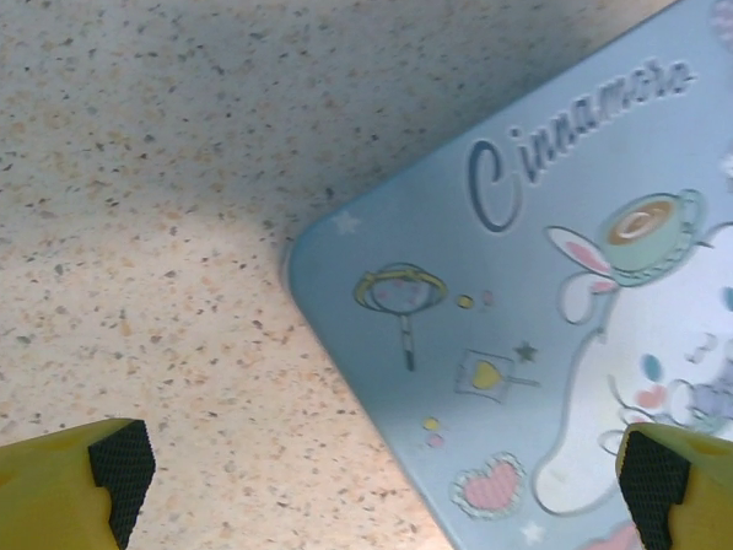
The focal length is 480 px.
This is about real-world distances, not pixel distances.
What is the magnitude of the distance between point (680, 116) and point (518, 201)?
0.06 m

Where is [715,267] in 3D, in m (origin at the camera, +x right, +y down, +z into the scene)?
(0.102, -0.002, 0.136)

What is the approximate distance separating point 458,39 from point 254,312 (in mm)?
142

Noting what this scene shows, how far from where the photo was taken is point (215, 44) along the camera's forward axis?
179mm

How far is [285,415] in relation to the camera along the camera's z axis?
182 mm

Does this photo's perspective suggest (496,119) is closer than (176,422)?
Yes

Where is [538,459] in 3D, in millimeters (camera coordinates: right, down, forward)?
(44, 47, 122)

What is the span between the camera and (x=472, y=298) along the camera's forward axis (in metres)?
0.12

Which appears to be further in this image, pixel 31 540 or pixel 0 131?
pixel 0 131

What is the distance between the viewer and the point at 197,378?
6.89 inches

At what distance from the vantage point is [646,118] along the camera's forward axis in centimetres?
13.2

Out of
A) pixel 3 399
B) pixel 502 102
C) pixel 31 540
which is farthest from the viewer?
pixel 502 102

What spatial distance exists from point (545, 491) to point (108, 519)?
0.327ft

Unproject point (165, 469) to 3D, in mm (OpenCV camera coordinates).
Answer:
(-72, 70, 172)

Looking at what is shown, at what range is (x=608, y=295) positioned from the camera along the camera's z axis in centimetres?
12.7

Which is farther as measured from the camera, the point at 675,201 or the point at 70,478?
the point at 675,201

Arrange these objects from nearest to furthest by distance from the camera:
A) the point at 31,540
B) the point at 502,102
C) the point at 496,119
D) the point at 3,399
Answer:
the point at 31,540
the point at 496,119
the point at 3,399
the point at 502,102

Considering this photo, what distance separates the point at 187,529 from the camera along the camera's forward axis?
173 mm

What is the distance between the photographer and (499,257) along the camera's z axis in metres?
0.12

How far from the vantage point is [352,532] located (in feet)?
0.61

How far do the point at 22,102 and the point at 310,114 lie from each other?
0.10 m

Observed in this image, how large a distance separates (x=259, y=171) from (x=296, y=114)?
27 mm

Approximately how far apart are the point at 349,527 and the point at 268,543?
31mm
